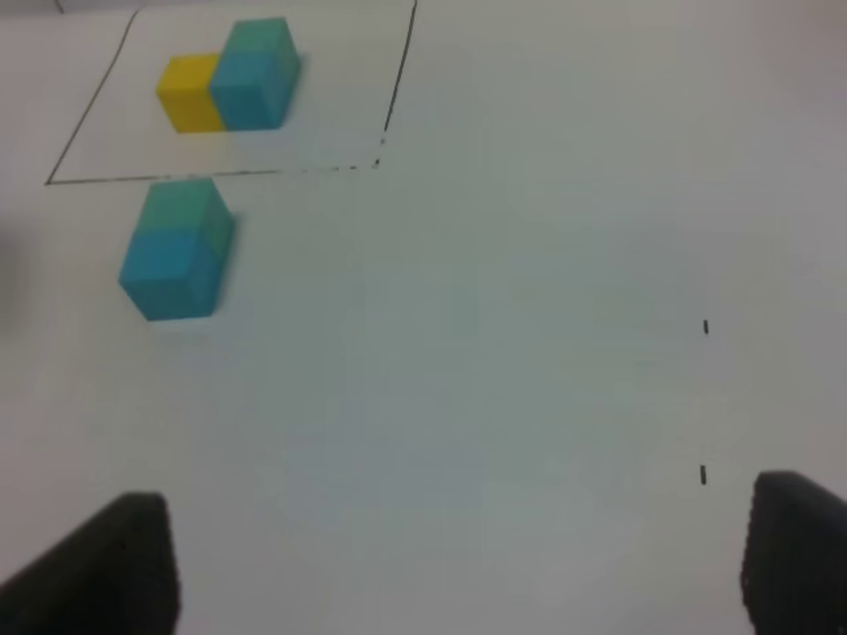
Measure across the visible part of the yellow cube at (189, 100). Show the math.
Physical size ~ 5.5 cm
Endpoints: (186, 55), (192, 132)
Size in pixels = sqrt((192 - 186)**2 + (132 - 55)**2) = 77 px
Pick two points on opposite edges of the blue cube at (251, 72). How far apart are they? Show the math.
Physical size ~ 5.8 cm
Endpoints: (218, 61), (294, 87)
Size in pixels = sqrt((294 - 218)**2 + (87 - 61)**2) = 80 px
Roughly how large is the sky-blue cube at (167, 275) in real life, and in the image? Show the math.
Physical size ~ 6.0 cm
Endpoints: (119, 275), (220, 275)
Size in pixels = 220 - 119 = 101 px
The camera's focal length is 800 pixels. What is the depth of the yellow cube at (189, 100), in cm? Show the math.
Depth = focal length * physical size / size in pixels = 800 * 5.5 / 77 = 57.1 cm
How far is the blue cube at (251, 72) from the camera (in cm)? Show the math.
Depth = focal length * physical size / size in pixels = 800 * 5.8 / 80 = 58.0 cm
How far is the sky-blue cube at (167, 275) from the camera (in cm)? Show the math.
Depth = focal length * physical size / size in pixels = 800 * 6.0 / 101 = 47.5 cm
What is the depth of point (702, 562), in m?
0.360
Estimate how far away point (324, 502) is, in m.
0.406
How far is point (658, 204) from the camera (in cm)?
49.3
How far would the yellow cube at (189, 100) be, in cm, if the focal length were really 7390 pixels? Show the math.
Depth = focal length * physical size / size in pixels = 7390 * 5.5 / 77 = 527.9 cm
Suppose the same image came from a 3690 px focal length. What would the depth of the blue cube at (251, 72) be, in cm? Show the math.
Depth = focal length * physical size / size in pixels = 3690 * 5.8 / 80 = 267.5 cm
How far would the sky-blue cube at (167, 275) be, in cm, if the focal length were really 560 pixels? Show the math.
Depth = focal length * physical size / size in pixels = 560 * 6.0 / 101 = 33.3 cm
